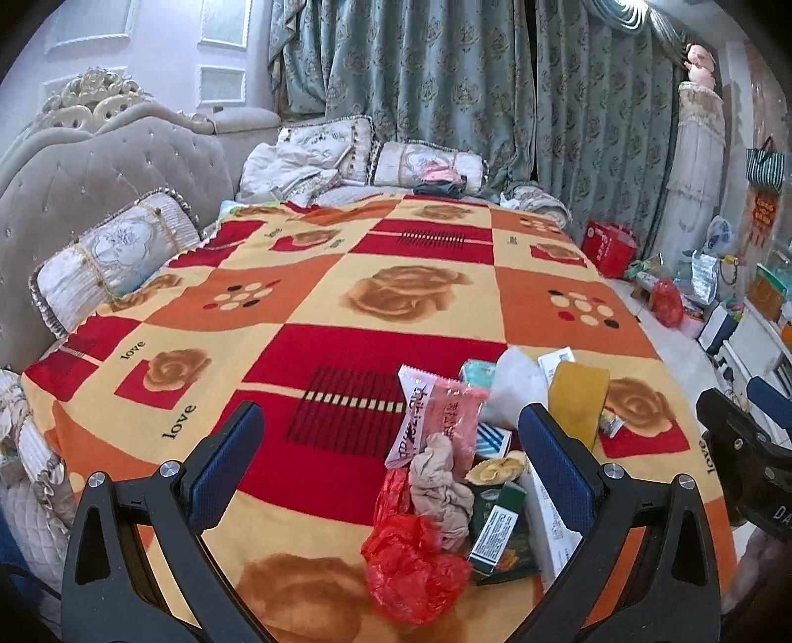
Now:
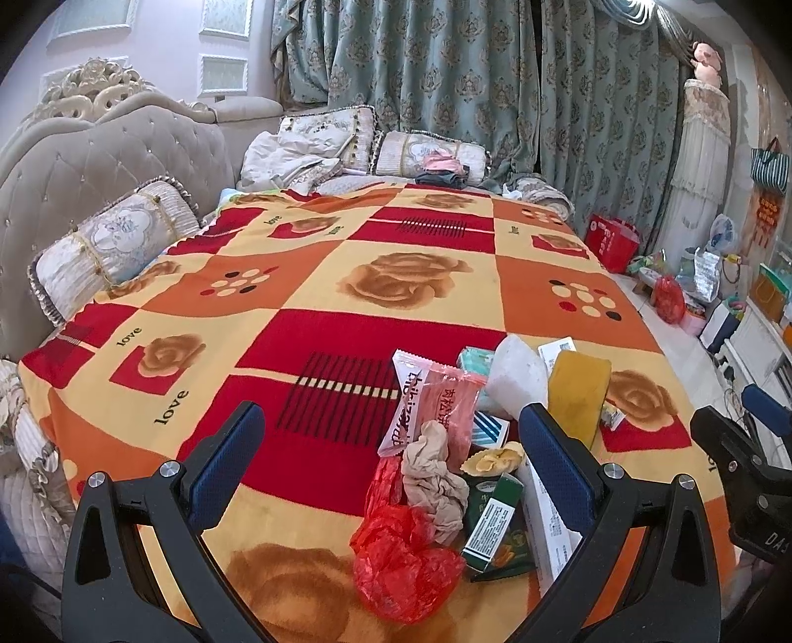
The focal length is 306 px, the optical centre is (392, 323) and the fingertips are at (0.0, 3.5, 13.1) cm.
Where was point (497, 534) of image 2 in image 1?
[501, 540]
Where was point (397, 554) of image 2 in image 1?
[408, 560]
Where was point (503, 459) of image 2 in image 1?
[506, 467]
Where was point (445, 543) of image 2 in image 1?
[452, 549]
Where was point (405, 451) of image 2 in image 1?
[412, 463]
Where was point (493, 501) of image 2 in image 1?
[497, 508]
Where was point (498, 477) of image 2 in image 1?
[501, 485]
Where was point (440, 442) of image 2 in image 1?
[445, 453]
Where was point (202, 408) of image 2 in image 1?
[210, 422]
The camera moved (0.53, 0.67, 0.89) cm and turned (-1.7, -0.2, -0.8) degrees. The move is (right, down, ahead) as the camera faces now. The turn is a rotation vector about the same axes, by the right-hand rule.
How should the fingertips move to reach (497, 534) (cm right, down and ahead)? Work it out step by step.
In image 1: (501, 540)
Lens distortion: too large to triangulate
Depth: about 16.0 cm
Right of the camera: about 7.1 cm
Down from the camera: about 14.2 cm
From the fingertips = (right, down, depth) - fingertips = (7.1, 14.2, 16.0) - (0.0, 3.5, 13.1) = (7.1, 10.7, 2.9) cm
Would closing now pinch that exact spot? no
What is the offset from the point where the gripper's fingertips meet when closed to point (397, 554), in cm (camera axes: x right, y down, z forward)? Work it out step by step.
In image 1: (408, 560)
Lens distortion: too large to triangulate
Depth: about 14.0 cm
Right of the camera: about 0.3 cm
Down from the camera: about 13.4 cm
From the fingertips = (right, down, depth) - fingertips = (0.3, 13.4, 14.0) - (0.0, 3.5, 13.1) = (0.3, 9.9, 0.9) cm
Would closing now pinch that exact spot? no
